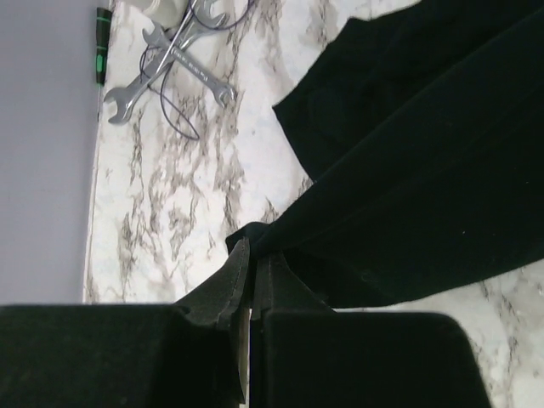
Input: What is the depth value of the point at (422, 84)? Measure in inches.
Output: 10.7 in
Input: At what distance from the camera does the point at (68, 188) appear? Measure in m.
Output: 0.472 m
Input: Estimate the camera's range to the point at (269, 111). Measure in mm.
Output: 351 mm
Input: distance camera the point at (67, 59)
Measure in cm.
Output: 42.7 cm
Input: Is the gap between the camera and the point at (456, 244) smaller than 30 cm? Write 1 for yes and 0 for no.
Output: 1
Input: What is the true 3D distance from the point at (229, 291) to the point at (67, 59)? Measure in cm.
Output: 47.6 cm
